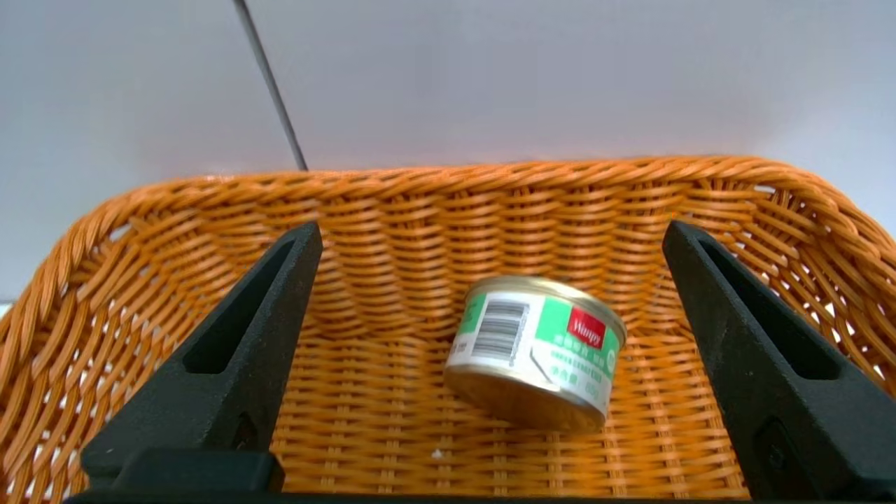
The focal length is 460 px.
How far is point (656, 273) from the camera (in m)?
0.206
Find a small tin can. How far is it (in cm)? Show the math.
Location: (540, 340)
Edge pixels: (457, 333), (614, 372)
Size in the image = sqrt((614 - 457)**2 + (372 - 333)**2) = 162 px
Actual size ~ 6.0 cm
Distance from the camera = focal length * actual size / size in the image = 460 * 6.0 / 162 = 17.0 cm
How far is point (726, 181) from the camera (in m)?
0.184
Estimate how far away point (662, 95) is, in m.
0.173
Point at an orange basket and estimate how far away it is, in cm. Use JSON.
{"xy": [430, 228], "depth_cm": 19.3}
